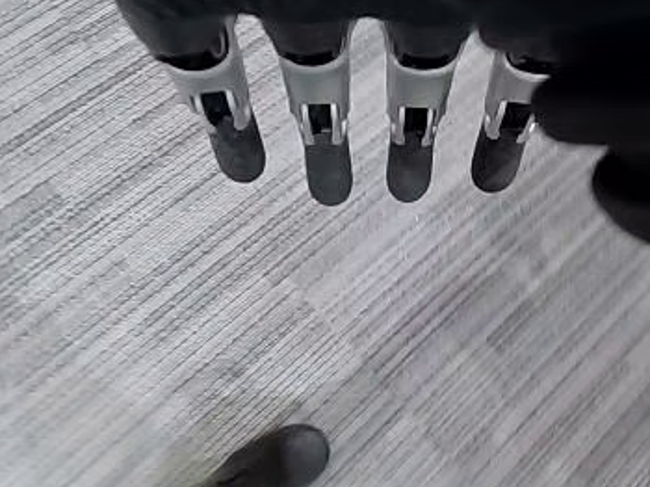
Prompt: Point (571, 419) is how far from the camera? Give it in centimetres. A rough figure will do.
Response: Relative to the camera, point (571, 419) sits at a depth of 56 cm.

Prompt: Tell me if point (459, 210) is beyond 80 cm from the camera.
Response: No.

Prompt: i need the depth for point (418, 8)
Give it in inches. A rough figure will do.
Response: In camera coordinates, point (418, 8) has a depth of 3 in.

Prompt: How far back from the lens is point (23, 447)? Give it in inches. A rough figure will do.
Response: The distance from the camera to point (23, 447) is 20 in.

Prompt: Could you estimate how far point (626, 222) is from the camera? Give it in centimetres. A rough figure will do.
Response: The depth of point (626, 222) is 7 cm.

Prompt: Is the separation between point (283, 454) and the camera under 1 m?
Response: Yes.

